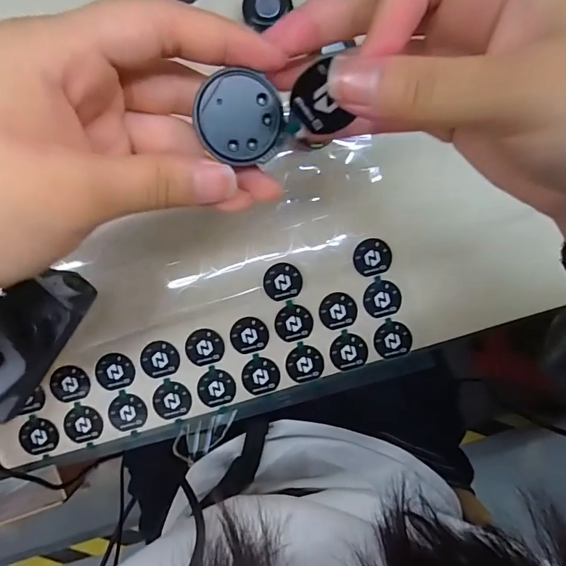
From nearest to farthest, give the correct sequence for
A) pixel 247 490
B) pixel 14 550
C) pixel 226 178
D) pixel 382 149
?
pixel 226 178, pixel 382 149, pixel 247 490, pixel 14 550

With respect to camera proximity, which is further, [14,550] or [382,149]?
[14,550]

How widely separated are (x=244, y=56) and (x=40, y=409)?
24.6 centimetres

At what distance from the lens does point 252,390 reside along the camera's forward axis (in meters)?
0.268

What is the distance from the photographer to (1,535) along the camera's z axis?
3.592ft

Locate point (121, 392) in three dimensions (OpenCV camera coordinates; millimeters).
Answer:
(-103, 70, 266)

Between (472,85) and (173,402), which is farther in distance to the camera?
(173,402)

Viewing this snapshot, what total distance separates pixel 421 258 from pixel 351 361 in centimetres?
8.0

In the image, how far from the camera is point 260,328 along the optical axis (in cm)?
26.5

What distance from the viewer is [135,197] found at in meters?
0.126

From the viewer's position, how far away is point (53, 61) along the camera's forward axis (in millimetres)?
108

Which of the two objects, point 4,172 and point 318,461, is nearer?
point 4,172

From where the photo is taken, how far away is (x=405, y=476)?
12.27 inches

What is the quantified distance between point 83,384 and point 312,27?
0.776ft

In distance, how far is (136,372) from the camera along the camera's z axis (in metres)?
0.265

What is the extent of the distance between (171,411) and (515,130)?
0.783 ft

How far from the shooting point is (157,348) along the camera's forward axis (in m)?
0.264

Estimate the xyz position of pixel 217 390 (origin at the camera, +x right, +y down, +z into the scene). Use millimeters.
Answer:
(-42, 69, 267)

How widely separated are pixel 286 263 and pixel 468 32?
0.525 feet

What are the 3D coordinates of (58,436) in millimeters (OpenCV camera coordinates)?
(-143, 98, 267)

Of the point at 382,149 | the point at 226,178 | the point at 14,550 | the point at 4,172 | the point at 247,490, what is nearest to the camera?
the point at 4,172

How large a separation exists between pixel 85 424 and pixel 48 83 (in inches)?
8.75

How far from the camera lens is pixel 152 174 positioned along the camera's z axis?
0.416 feet
